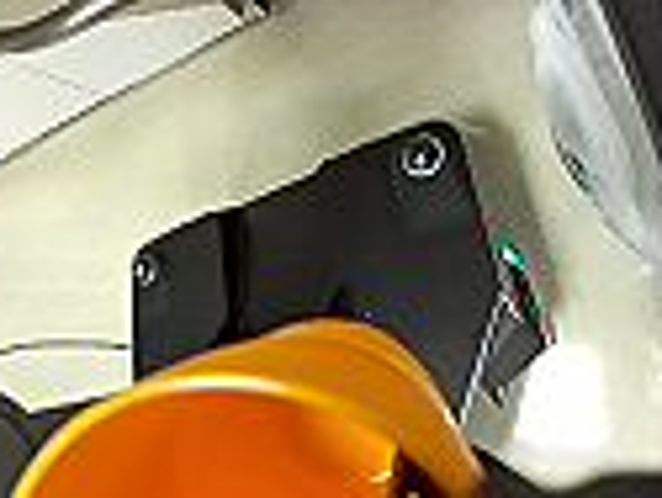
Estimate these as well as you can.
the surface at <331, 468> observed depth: 15.7 centimetres
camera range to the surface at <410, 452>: 9.8 centimetres
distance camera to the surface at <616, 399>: 72.3 centimetres
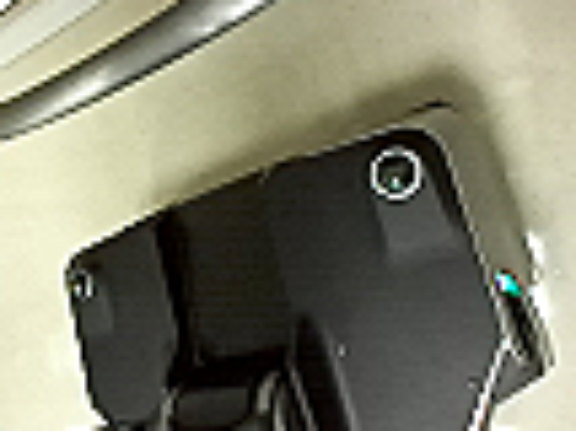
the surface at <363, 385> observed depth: 56.4 centimetres
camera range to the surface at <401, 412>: 54.7 centimetres
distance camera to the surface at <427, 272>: 53.2 centimetres
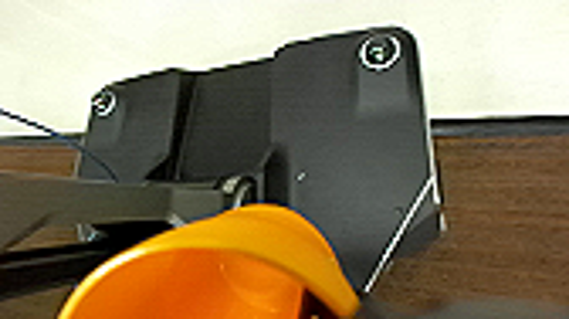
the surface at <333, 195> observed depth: 42.7 centimetres
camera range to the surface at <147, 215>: 27.9 centimetres
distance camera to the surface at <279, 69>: 50.9 centimetres
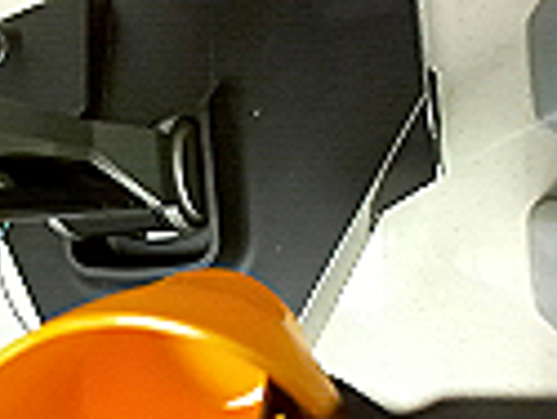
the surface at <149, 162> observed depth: 36.7 centimetres
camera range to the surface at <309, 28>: 45.2 centimetres
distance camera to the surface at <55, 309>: 52.0 centimetres
